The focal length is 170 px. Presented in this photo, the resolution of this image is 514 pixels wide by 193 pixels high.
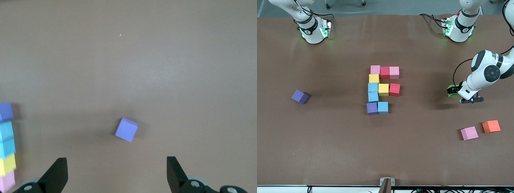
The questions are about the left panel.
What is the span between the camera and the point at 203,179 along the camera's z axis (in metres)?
0.649

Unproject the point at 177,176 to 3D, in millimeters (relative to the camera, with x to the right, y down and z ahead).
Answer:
(34, 56, 117)

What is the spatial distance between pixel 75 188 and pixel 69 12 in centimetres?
67.5

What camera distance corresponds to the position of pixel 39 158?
651mm

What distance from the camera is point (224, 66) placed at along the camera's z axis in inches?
24.54

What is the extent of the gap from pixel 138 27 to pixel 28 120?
0.546 m

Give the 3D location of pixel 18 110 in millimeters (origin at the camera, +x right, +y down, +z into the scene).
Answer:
(-423, 56, 641)

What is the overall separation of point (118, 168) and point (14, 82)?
0.512 m

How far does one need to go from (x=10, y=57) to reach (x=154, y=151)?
65.1 cm

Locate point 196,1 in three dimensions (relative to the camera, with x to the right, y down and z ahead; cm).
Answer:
(24.9, -34.5, 61.1)

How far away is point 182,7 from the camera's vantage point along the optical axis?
0.613 meters

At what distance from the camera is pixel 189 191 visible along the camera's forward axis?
9.8cm

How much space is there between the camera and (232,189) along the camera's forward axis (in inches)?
3.73

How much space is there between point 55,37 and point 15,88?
24.6cm

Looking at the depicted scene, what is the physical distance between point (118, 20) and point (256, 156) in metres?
0.733

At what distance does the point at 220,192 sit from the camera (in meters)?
0.101

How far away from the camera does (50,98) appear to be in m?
0.637

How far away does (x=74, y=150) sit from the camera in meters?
0.647
